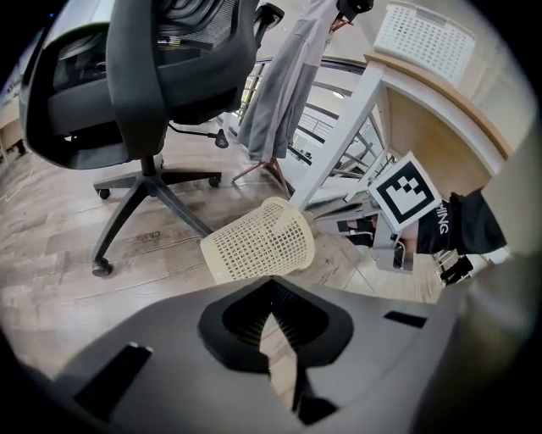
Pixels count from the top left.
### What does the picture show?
A gripper's view of a room with an office chair, a tipped-over basket, hanging clothes and a table with a white basket on top.

### how far apart pixel (227, 129) and the wastebasket at pixel (259, 241)
Use centimeters. Answer in a sentence.
The segment joining pixel (227, 129) and the wastebasket at pixel (259, 241) has a length of 127.3 centimeters.

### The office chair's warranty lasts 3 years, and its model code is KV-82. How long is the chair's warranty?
3 years

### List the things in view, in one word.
Furnishings

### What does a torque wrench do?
It tightens a bolt or nut to a set torque.

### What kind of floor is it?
Wood-look plank floor

### i need the depth for pixel (277, 331)
Use centimeters. Tell me briefly.
Looking through the camera, pixel (277, 331) is about 34.4 centimeters away.

